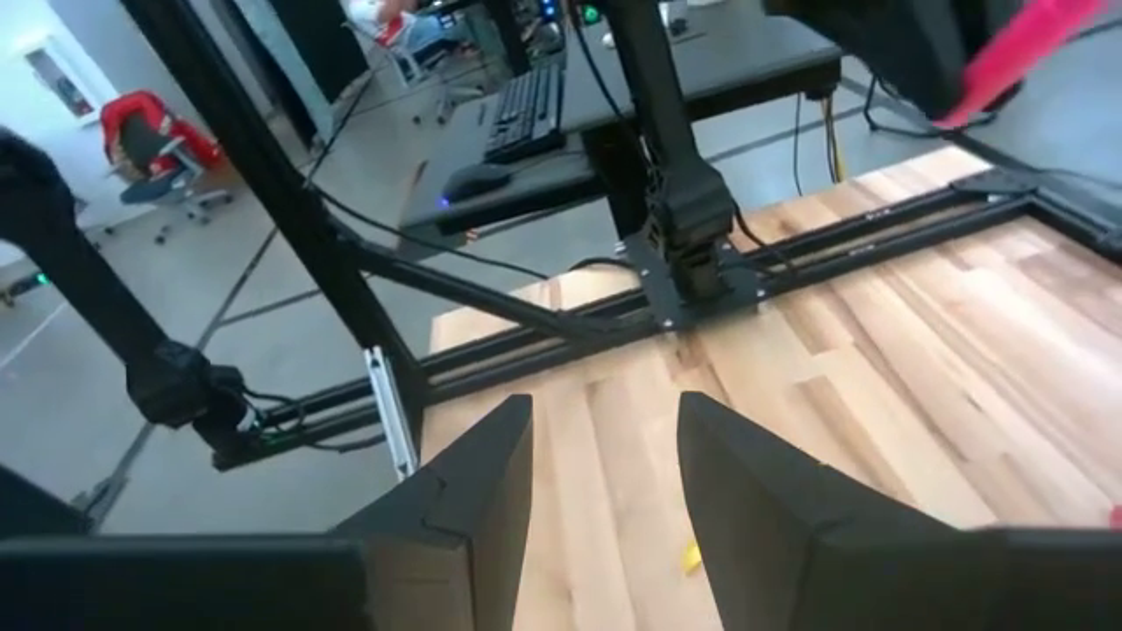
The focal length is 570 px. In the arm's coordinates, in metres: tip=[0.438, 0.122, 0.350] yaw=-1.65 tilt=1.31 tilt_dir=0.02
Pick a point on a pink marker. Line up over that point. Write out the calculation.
Pink marker: pixel (1038, 32)
Going straight down, the gripper lands: below the picture
Gap right in the picture ≈ 0.125 m
Gap up in the picture ≈ 0.086 m
Picture right, in the arm's axes = (cos(yaw), sin(yaw)) = (cos(-1.65), sin(-1.65)) = (-0.079, -0.997)
Picture up, in the arm's axes = (-sin(yaw), cos(yaw)) = (0.997, -0.079)
Move = gap right × picture right + gap up × picture up = 0.125 × (-0.079, -0.997) + 0.086 × (0.997, -0.079) = (0.076, -0.131) m
Target = tip + move = (0.438, 0.122) + (0.076, -0.131) = (0.514, -0.009) m
Length of the move = √(0.076² + (-0.131)²) = 0.151 m
Lined up before the move (within 0.02 m)? 0.151 ≥ 0.02, so no
